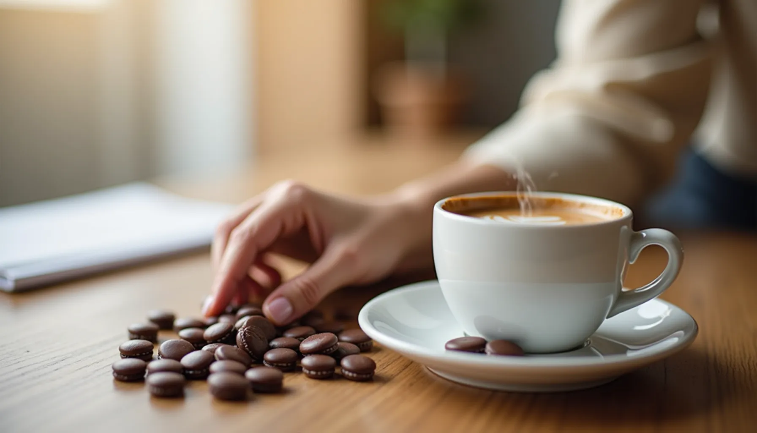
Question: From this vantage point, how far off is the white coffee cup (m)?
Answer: 0.463 m

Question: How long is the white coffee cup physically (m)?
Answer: 0.102 m

